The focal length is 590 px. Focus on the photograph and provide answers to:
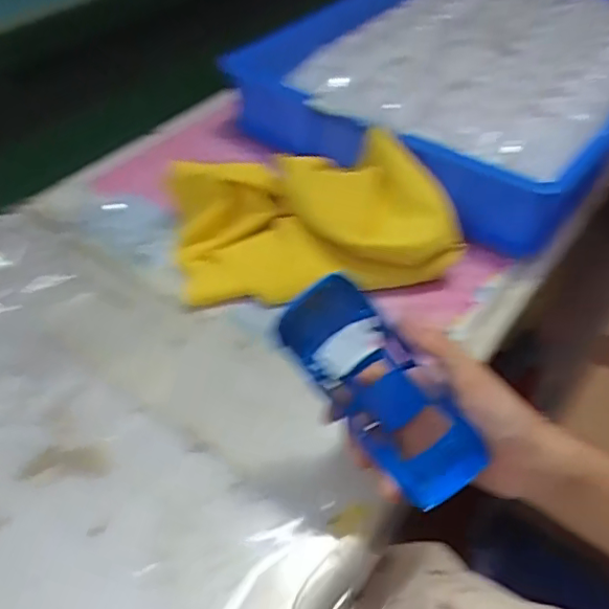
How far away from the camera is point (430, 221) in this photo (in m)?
0.472

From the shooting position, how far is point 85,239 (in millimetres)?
509

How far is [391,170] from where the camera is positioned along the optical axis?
0.479m

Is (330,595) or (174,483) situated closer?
(330,595)

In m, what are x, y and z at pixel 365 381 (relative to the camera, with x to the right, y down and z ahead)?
(0.035, 0.044, 0.340)

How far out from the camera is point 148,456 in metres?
0.380

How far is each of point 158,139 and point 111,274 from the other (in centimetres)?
20.3

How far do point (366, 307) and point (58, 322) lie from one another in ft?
0.849

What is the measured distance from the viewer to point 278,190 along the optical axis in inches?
19.89

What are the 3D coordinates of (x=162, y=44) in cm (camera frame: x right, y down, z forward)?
(-22.7, -41.6, 94.4)

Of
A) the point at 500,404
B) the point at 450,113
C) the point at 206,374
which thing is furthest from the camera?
the point at 450,113

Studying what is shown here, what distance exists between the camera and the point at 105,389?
418 mm

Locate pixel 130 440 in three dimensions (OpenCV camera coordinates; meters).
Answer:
(-0.115, 0.090, 0.391)

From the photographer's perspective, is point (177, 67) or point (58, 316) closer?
point (58, 316)

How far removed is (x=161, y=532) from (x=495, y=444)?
0.196 metres

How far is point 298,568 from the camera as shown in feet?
1.080

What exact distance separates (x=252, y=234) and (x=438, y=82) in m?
0.301

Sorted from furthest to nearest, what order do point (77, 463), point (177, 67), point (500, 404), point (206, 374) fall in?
point (177, 67), point (206, 374), point (77, 463), point (500, 404)

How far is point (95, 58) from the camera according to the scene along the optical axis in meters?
1.004

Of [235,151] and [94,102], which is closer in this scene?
[235,151]

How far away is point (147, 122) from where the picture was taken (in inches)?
43.87

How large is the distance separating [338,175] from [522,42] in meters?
0.390

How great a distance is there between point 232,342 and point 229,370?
0.024m
